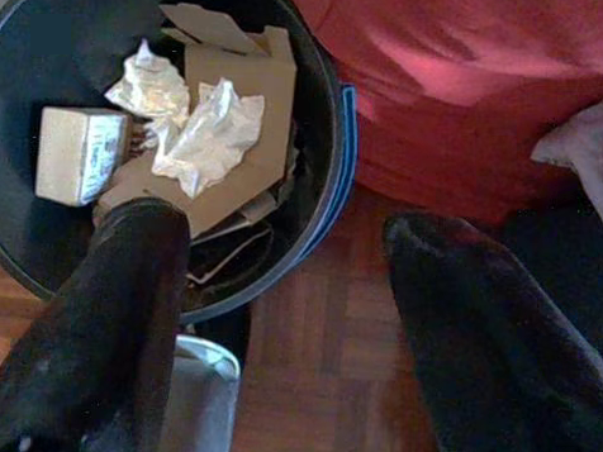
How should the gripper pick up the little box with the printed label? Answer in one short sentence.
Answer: Grip it gently by two opposite sides so it doesn't get crushed.
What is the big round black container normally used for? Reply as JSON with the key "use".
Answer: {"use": "holding rubbish or recycling"}
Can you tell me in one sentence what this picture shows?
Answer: Two dark gripper fingers reach over a round black bin holding cardboard, a small box and crumpled white paper, with red fabric and a wooden floor beside it.
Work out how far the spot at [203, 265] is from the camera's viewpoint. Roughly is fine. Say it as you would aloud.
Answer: forty-four centimetres
